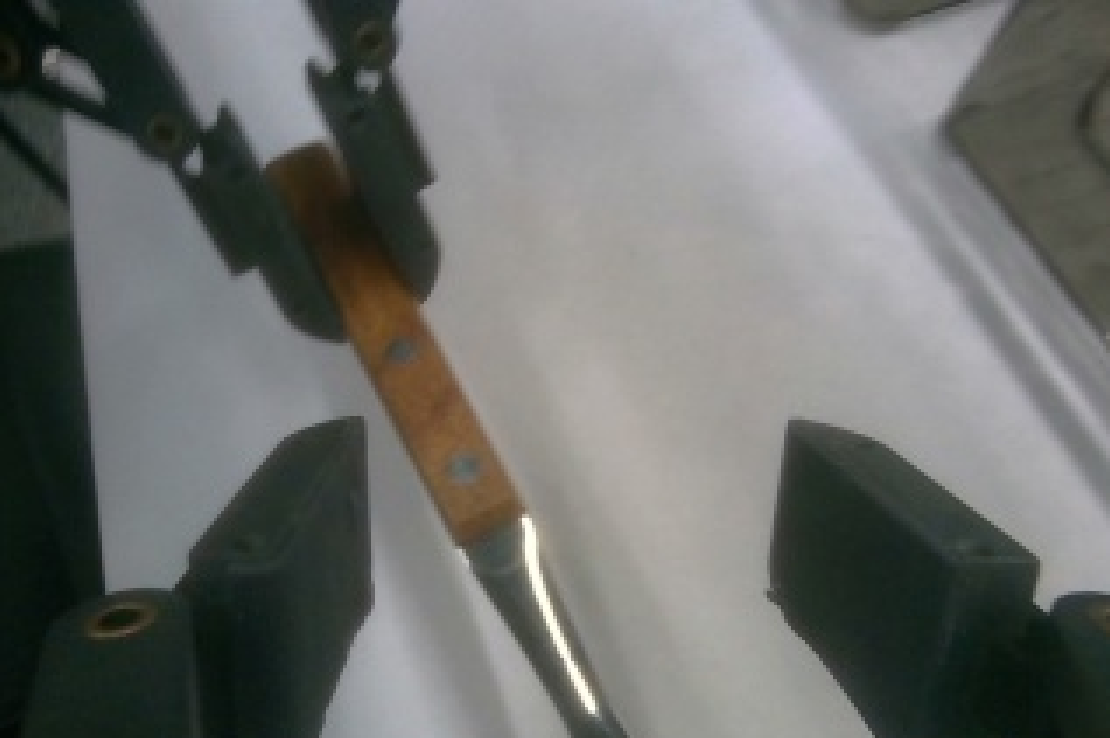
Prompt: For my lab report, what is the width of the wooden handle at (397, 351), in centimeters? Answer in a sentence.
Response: Edge to edge, the wooden handle at (397, 351) spans 1.3cm.

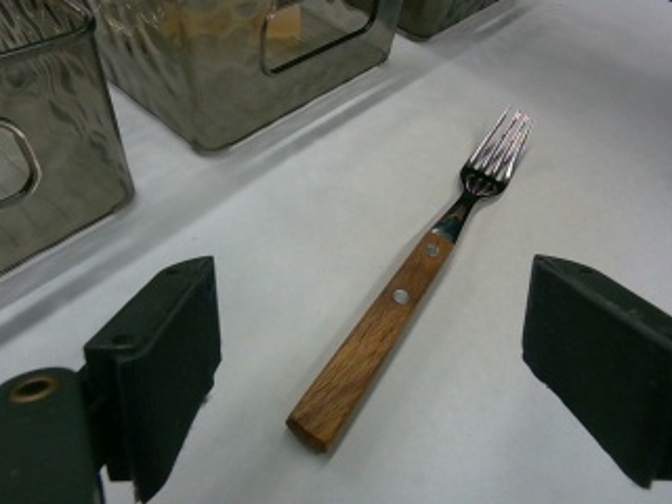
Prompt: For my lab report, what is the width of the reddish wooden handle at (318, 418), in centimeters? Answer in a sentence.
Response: Edge to edge, the reddish wooden handle at (318, 418) spans 1.4cm.

